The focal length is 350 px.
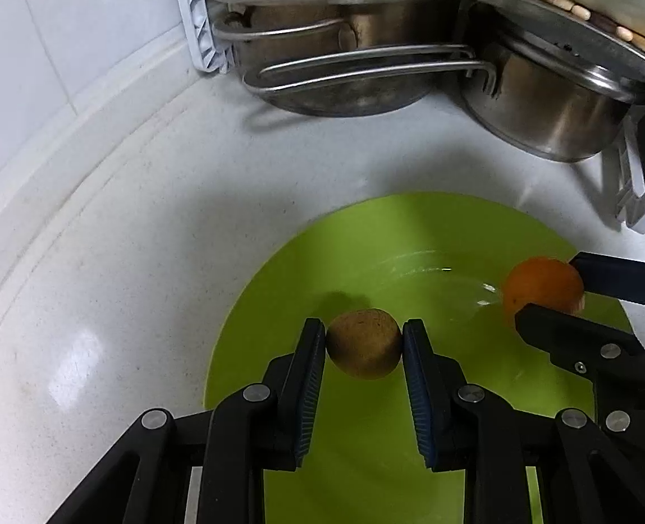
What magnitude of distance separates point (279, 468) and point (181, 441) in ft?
0.080

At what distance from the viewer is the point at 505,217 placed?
6.77 inches

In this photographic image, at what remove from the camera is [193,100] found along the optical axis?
0.280 meters

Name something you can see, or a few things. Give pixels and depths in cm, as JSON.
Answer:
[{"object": "green plate", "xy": [278, 304], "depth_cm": 16.1}, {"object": "white counter", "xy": [87, 281], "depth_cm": 19.3}, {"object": "orange", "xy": [543, 287], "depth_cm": 12.0}, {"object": "brown kiwi", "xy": [363, 344], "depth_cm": 11.3}, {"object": "rack", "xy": [199, 7], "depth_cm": 22.0}]

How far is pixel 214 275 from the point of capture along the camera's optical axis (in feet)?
0.624

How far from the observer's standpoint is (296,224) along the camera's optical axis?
203 millimetres

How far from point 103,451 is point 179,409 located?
60 millimetres

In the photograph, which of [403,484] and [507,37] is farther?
[507,37]

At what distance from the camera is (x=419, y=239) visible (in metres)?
0.177

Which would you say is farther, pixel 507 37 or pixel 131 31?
pixel 131 31

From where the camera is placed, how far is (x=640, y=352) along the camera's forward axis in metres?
0.069

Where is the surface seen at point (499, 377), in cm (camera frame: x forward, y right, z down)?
(14.5, 8.4, 5.8)

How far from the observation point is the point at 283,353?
6.04 inches

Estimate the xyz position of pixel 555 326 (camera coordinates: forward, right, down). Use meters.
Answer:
(0.101, 0.081, 0.024)

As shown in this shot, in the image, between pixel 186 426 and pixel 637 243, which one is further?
pixel 637 243

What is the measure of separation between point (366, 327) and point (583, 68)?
0.669 ft

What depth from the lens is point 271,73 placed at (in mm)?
168

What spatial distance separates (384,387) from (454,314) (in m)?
0.051
